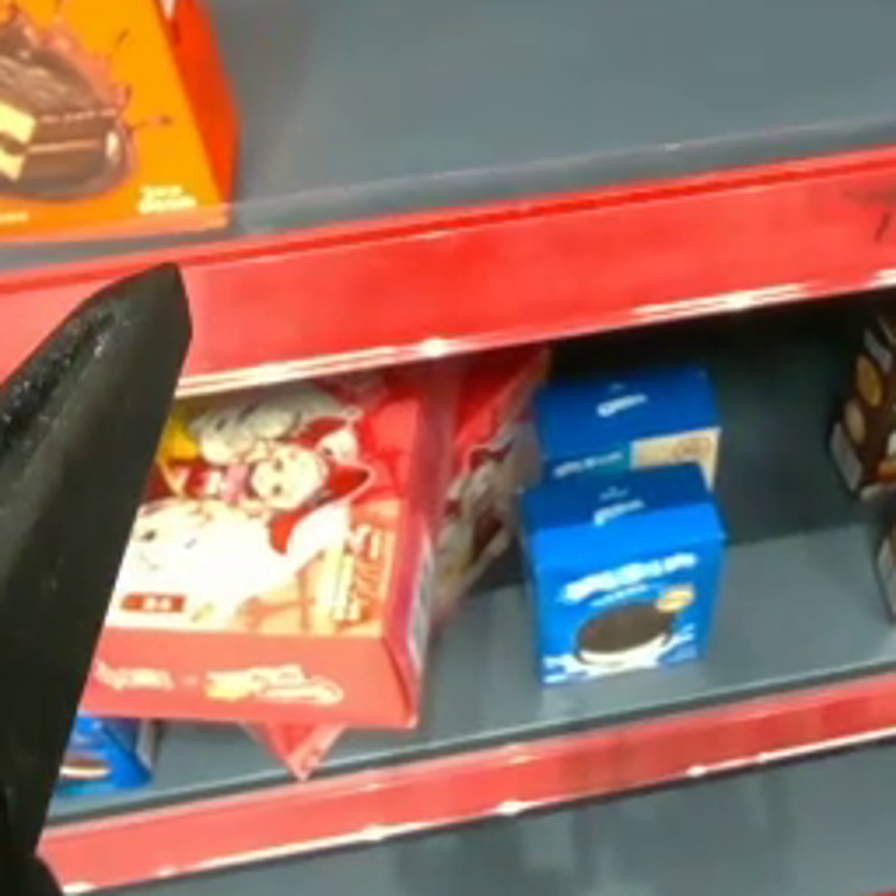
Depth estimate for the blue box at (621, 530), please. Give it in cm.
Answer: 57.1
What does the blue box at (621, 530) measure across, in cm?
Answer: 9.9
